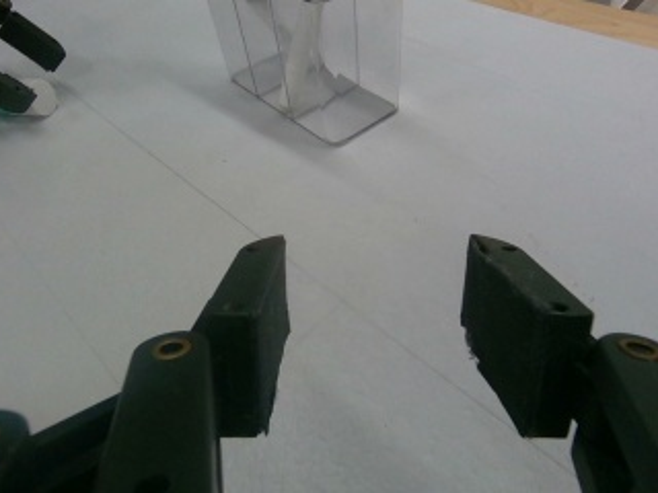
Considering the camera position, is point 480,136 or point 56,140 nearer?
point 480,136

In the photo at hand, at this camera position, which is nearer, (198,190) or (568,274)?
(568,274)

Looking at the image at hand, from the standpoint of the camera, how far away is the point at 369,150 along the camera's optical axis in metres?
0.268

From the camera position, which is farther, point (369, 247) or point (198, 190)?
point (198, 190)

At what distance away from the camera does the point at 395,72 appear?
270 millimetres

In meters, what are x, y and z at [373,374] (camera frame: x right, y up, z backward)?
(0.018, -0.051, -0.179)

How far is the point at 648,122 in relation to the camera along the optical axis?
0.854ft

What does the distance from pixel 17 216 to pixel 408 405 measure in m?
0.243

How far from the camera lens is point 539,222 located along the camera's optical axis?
0.220 m

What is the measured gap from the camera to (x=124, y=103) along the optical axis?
331mm

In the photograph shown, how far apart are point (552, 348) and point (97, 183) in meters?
0.274

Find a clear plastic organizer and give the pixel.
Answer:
[321,62]

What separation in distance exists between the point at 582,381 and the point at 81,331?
20.6cm

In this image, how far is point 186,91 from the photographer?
0.334m

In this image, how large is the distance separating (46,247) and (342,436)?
0.189 meters

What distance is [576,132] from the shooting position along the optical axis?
0.260 metres

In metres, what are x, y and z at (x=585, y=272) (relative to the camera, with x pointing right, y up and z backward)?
(0.116, -0.012, -0.199)

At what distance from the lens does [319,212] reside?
0.786 ft
